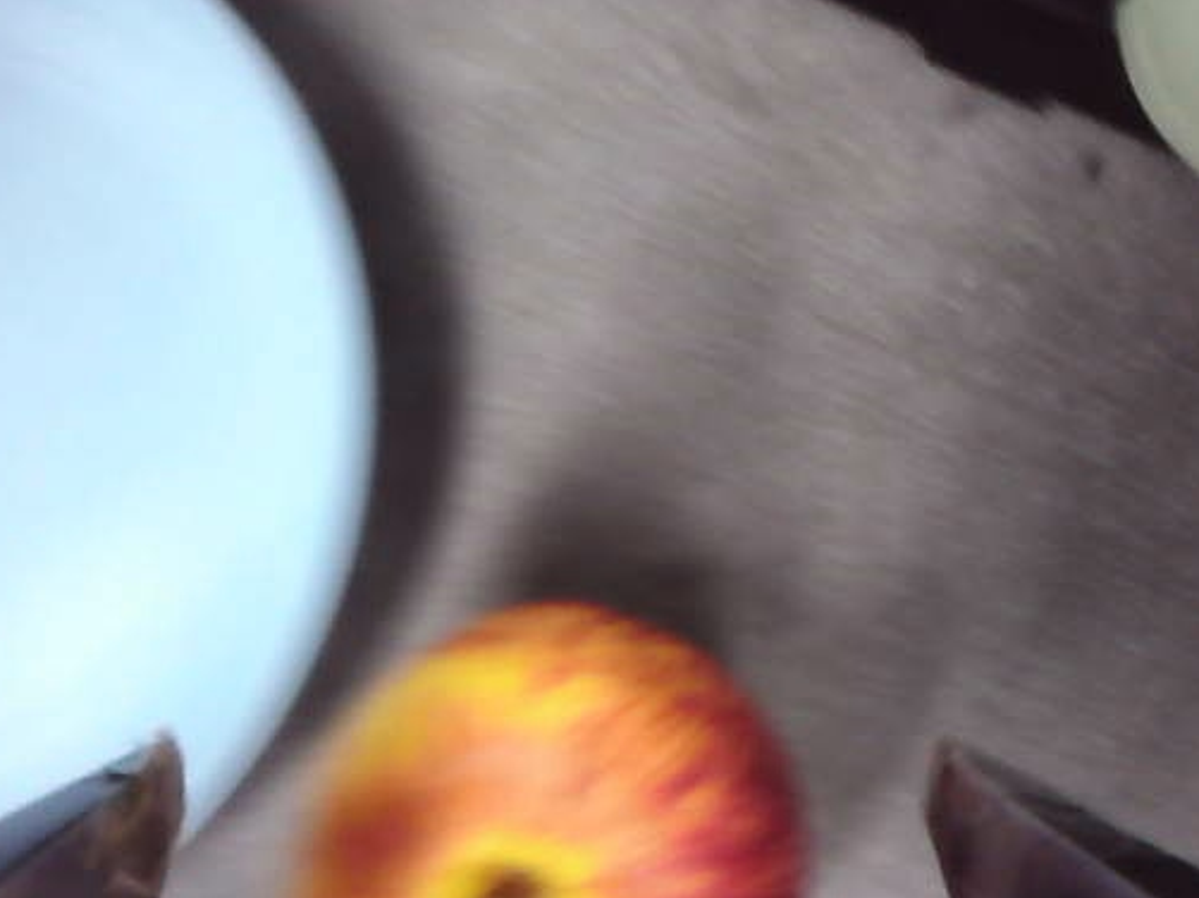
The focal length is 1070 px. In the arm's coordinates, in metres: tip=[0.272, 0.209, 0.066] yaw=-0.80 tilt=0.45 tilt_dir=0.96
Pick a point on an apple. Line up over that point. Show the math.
Apple: at (550, 868)
Where the gripper would land: (560, 768)
Gap right in the image ~ -0.001 m
Gap up in the image ~ -0.012 m
Image right, in the arm's axes = (cos(yaw), sin(yaw)) = (cos(-0.80), sin(-0.80)) = (0.697, -0.717)
Image up, in the arm's axes = (-sin(yaw), cos(yaw)) = (0.717, 0.697)
Move = gap right * image right + gap up * image up = -0.001 * (0.697, -0.717) + (-0.012) * (0.717, 0.697) = (-0.009, -0.008) m
New position = tip + move = (0.272, 0.209) + (-0.009, -0.008) = (0.263, 0.201) m
Length of the move = sqrt((-0.009)**2 + (-0.008)**2) = 0.012 m
Lined up already (within 0.02 m)? 0.012 < 0.02, so yes
